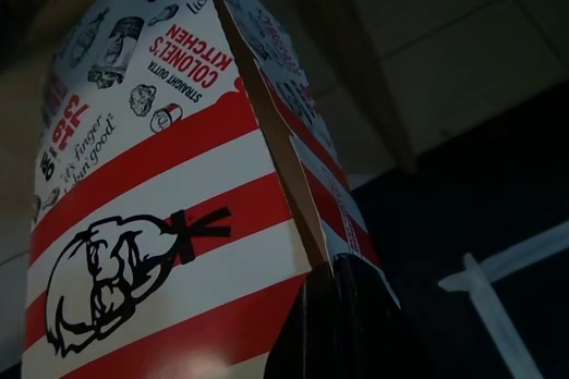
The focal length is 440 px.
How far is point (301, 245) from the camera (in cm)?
11.7
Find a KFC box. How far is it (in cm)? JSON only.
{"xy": [193, 196], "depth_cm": 13.3}
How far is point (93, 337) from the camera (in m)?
0.131
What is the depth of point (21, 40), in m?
0.887
